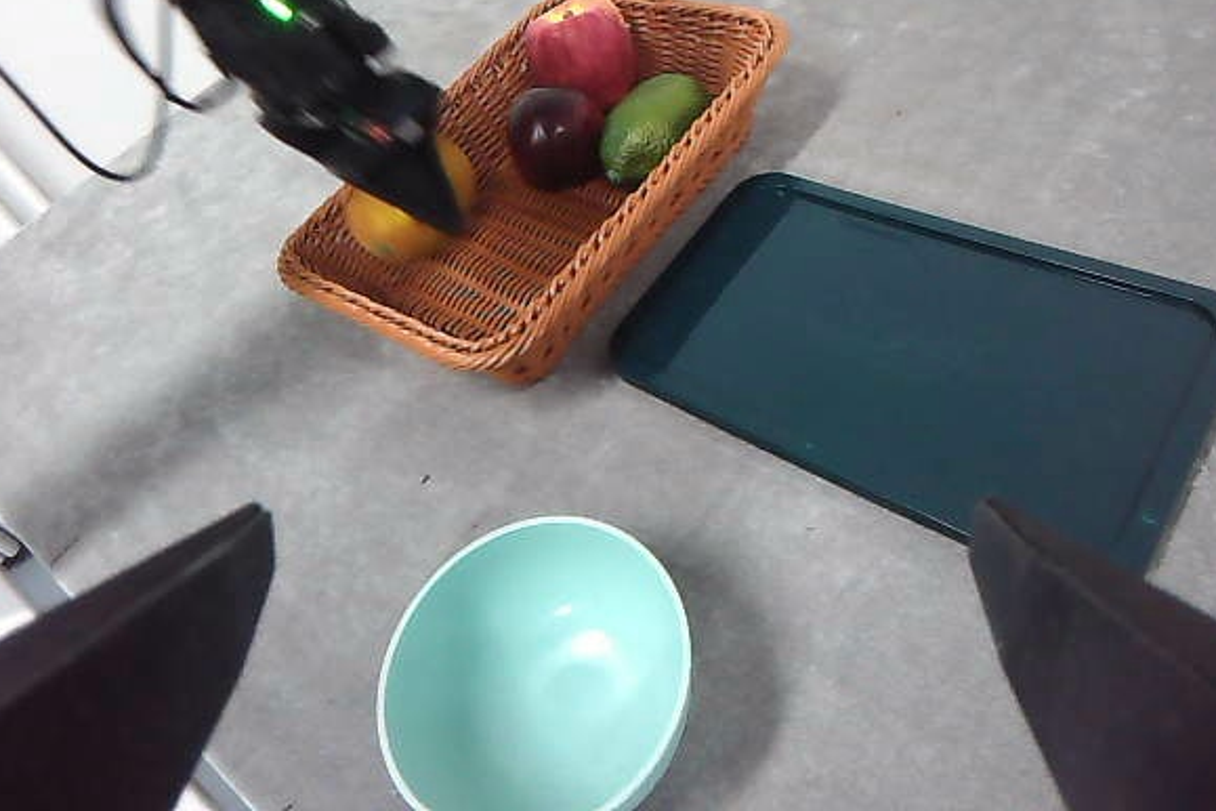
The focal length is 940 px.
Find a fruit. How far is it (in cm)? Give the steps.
Pixel: (578, 45)
Edge pixels: (531, 64), (634, 43)
Size in pixels = √((634 − 531)² + (64 − 43)²) = 105 px
Actual size ≈ 6.6 cm
Depth = focal length × actual size ÷ size in pixels = 940 × 6.6 ÷ 105 = 59.1 cm
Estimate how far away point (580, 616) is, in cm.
39.9
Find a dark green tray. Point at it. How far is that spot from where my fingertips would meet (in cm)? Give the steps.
Where the fingertips would meet: at (629, 531), depth ≈ 12.3 cm
Dark green tray: at (937, 364), depth ≈ 44.7 cm
Ahead = object depth − fingertip depth = 44.7 − 12.3 = 32.4 cm
Right of the fingertips ≈ 14.8 cm
Down from the fingertips ≈ -0.1 cm
Distance = √(ahead² + right² + down²) = √(32.4² + 14.8² + (-0.1)²) = 35.6 cm
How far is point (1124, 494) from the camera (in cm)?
38.3
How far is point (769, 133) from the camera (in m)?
0.592
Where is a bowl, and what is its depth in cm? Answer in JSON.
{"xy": [532, 694], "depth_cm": 39.1}
